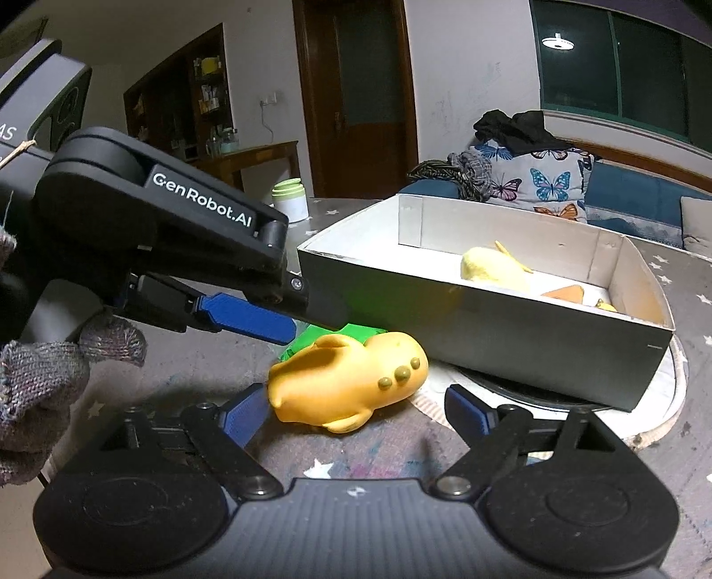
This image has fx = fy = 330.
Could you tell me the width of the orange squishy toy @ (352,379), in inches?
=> Close to 2.1in.
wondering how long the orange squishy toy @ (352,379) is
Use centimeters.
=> Maybe 8.9cm.
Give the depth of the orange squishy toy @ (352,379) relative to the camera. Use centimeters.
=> The depth is 17.4cm.
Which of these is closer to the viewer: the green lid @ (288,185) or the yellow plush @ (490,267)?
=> The yellow plush is closest.
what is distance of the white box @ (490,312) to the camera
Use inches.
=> Around 7.5in.
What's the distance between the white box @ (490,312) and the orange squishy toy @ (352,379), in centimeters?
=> It comes to 9.3cm.
